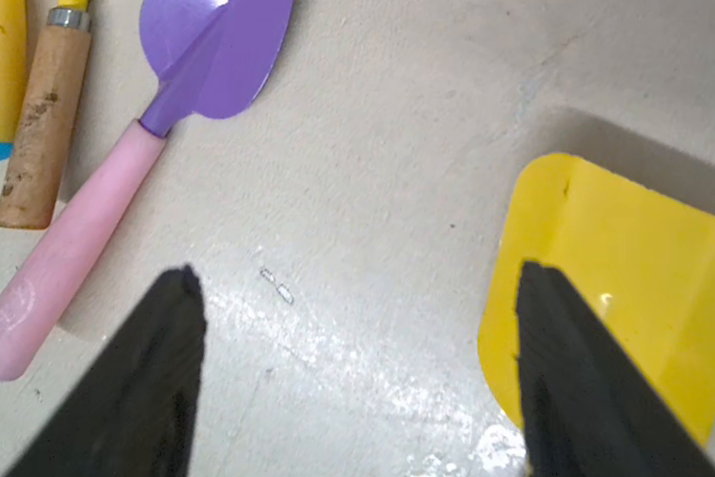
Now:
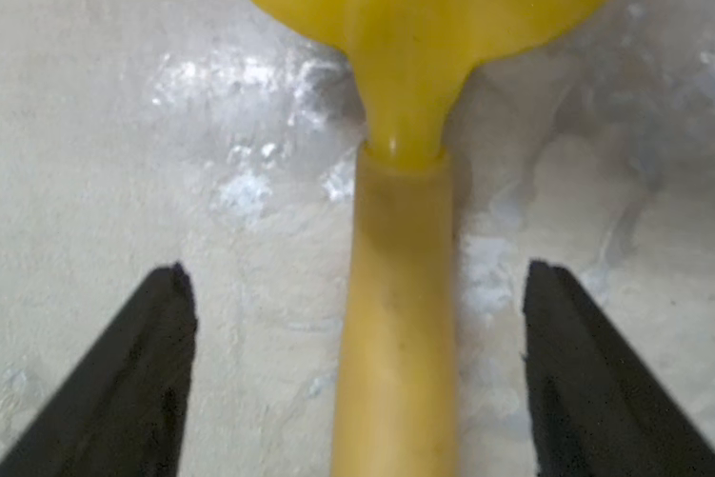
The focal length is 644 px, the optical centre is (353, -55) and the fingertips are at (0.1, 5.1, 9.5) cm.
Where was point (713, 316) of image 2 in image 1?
out of view
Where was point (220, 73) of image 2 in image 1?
[440, 406]
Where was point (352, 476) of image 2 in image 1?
out of view
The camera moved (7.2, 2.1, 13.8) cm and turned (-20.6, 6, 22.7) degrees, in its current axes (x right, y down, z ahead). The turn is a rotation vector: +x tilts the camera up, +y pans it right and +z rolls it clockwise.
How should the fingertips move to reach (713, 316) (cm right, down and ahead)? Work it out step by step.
Match in image 1: out of view, so can't triangulate
Depth by eye ≈ 11.7 cm
Right of the camera ≈ 6.6 cm
Down from the camera ≈ 6.3 cm
From the fingertips = (right, down, depth) − fingertips = (6.6, 6.3, 11.7) − (0.1, 5.1, 9.5) = (6.5, 1.2, 2.2) cm
Between the fingers? no
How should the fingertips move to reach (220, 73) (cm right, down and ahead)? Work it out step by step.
Match in image 1: (440, 406)
Lens distortion: small
With the camera's turn undone = (440, 406) rotated by (20.6, -6, -22.7) degrees = (467, 75)
Disparity in x = 467 − 220 = 247 px
Pixels from centre = 467 − 353 = 114 px
Depth = (focal length × move right − pixels from centre × move ahead) ÷ disparity = (644 × 7.2 − 114 × 13.8) ÷ 247 = (4636.8 − 1573.2) ÷ 247 = 3063.6 ÷ 247 = 12.4 cm
Right of the camera ≈ -2.6 cm
Down from the camera ≈ 2.3 cm
From the fingertips = (right, down, depth) − fingertips = (-2.6, 2.3, 12.4) − (0.1, 5.1, 9.5) = (-2.7, -2.8, 2.9) cm
Between the fingers? no
